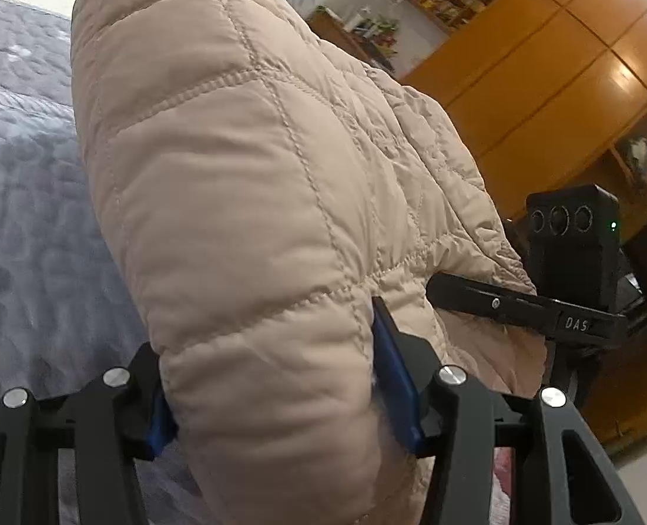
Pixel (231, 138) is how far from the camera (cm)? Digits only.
8.1

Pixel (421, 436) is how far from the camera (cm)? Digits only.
7.3

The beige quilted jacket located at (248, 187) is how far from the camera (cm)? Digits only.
8.1

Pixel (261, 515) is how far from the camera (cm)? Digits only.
7.8

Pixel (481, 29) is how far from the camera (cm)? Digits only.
170.4

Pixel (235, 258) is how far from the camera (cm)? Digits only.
7.8

